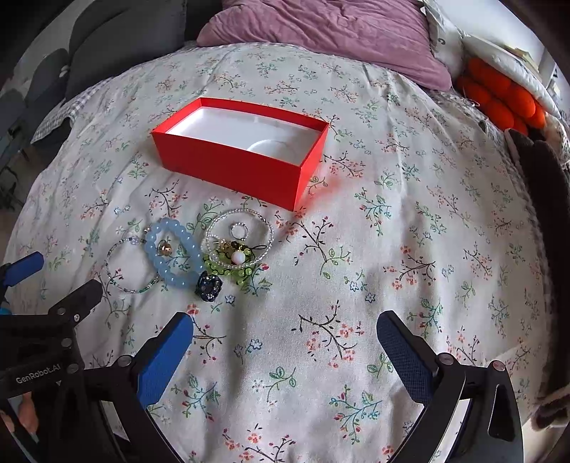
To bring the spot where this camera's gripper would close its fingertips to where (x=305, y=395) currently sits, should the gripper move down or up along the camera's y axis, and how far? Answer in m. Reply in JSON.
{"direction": "down", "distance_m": 0.075}

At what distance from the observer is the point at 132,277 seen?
172mm

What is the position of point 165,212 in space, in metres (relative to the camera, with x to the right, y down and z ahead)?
(-0.130, -0.041, 0.208)

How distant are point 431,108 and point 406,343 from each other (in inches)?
19.55

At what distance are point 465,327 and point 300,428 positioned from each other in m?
0.189

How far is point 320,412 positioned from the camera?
5.38 inches

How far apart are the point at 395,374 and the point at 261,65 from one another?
0.530 m

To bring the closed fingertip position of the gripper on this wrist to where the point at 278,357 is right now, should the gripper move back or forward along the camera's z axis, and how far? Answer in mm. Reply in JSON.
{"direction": "forward", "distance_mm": 21}

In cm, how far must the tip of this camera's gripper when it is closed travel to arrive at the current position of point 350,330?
6.8

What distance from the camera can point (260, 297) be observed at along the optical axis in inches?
6.96

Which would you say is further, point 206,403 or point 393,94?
point 393,94

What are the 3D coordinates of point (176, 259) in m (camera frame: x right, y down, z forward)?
(-0.104, 0.009, 0.189)

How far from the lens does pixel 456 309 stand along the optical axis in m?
0.171

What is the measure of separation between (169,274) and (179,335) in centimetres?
11.2

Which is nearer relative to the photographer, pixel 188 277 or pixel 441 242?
pixel 188 277

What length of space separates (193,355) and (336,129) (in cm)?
32.8

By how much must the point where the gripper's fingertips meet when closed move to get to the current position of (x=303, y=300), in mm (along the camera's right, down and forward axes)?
(13, 4, 47)

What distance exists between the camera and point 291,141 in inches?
8.40

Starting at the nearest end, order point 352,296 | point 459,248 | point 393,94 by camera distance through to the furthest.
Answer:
1. point 352,296
2. point 459,248
3. point 393,94

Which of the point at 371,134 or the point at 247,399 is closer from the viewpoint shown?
the point at 247,399

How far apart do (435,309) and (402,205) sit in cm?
12.7

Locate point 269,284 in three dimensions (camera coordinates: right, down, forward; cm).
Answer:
(-1.4, 2.8, 18.3)

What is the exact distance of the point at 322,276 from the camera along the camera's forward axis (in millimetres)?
186

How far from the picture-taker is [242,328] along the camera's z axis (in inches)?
6.41

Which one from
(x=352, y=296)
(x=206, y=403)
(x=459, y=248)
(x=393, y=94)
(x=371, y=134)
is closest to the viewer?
(x=206, y=403)

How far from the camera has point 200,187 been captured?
221 millimetres

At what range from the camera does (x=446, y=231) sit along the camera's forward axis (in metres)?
0.214
